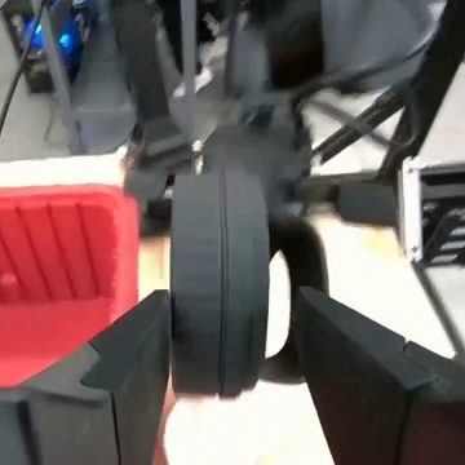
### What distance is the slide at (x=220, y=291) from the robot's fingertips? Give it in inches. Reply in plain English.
Measured at the fingertips, my distance to the slide at (x=220, y=291) is 0.3 in.

